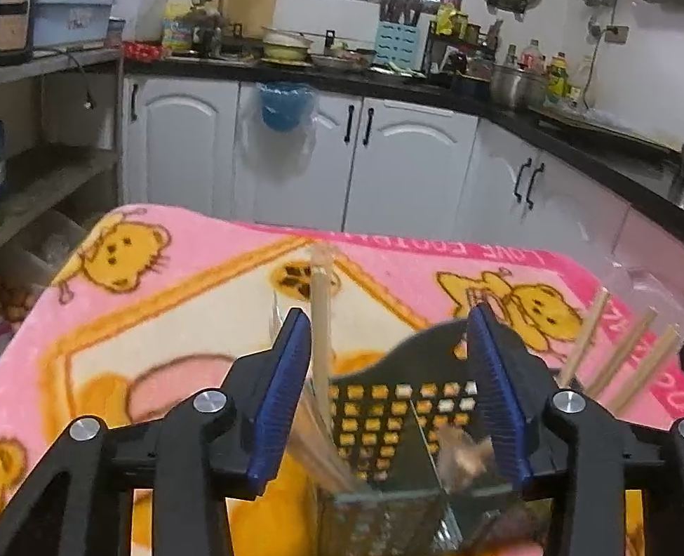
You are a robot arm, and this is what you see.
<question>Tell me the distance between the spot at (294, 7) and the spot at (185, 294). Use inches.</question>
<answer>approx 65 inches</answer>
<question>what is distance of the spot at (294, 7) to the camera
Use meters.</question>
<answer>Close to 1.62 meters.</answer>
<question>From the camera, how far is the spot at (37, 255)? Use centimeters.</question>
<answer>Looks like 96 centimeters.</answer>
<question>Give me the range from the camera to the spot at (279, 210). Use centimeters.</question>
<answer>I'd estimate 153 centimeters.</answer>
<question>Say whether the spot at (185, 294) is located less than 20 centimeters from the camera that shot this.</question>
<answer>no</answer>
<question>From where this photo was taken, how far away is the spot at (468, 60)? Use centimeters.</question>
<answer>The depth is 162 centimeters.</answer>
